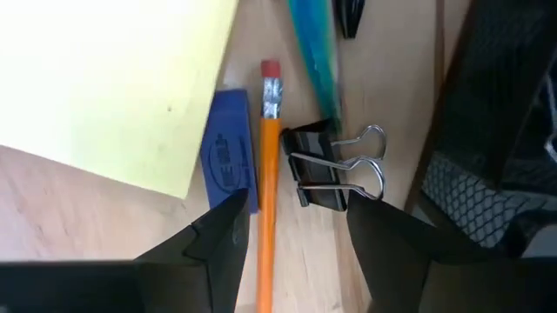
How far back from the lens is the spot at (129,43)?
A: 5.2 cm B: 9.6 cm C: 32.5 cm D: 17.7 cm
B: 9.6 cm
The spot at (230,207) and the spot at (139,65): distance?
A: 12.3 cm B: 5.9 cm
B: 5.9 cm
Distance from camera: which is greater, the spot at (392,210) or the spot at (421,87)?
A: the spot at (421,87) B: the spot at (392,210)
A: the spot at (421,87)
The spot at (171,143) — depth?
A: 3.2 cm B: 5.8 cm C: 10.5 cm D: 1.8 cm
C: 10.5 cm
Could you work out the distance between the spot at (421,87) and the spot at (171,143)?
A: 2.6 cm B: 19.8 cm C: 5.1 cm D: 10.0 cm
D: 10.0 cm
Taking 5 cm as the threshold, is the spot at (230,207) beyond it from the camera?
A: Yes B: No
A: Yes
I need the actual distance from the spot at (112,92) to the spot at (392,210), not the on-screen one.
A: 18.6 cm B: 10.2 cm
B: 10.2 cm
